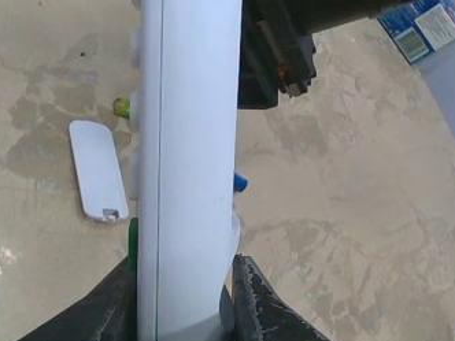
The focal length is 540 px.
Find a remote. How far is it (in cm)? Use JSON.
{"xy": [182, 93], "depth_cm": 9.1}
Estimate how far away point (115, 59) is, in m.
0.342
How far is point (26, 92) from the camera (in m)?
0.287
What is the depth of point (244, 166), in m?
0.388
